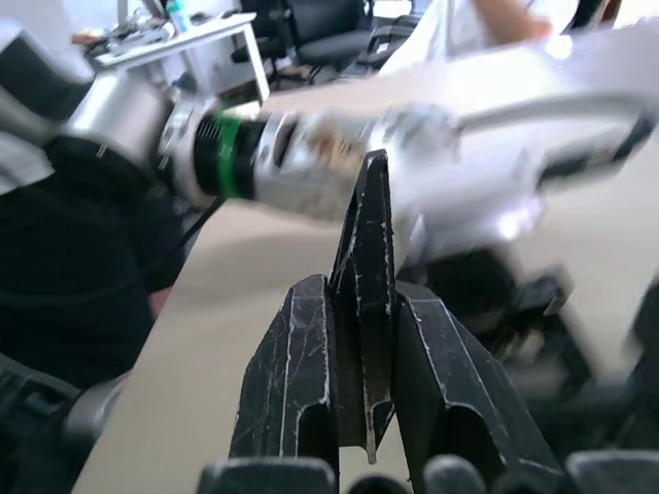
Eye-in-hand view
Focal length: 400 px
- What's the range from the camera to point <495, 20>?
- Estimated at 1070 mm.
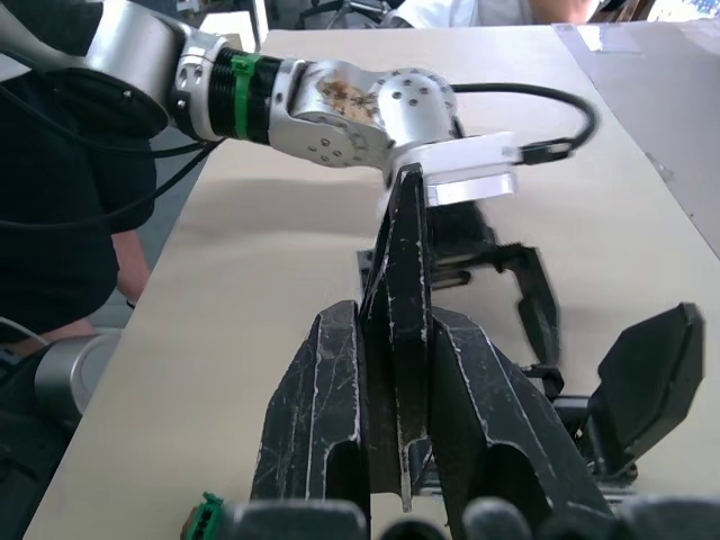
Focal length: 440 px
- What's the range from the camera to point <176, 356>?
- Estimated at 231 mm.
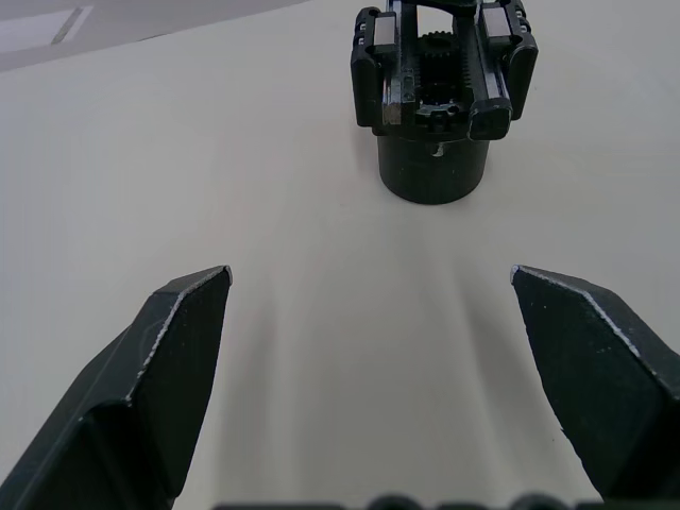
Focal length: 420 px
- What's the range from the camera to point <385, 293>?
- Estimated at 157 mm.
